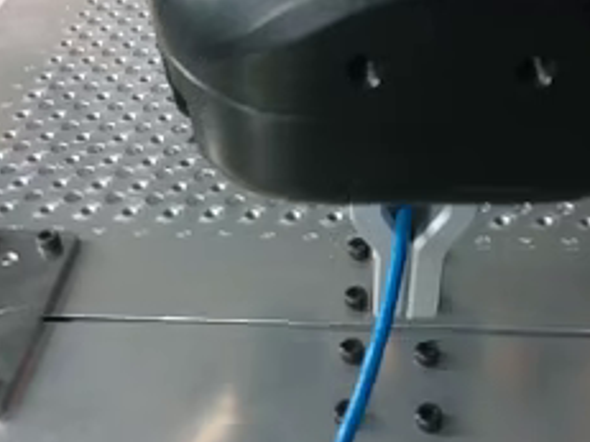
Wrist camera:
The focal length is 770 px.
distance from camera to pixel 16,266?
It's 352 mm away.
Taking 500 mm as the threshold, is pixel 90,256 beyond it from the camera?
nope
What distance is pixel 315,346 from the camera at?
Looks like 313 mm.
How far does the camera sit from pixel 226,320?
Looks like 326 mm.
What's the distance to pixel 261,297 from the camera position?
Maybe 335 mm.
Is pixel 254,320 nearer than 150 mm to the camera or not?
nope
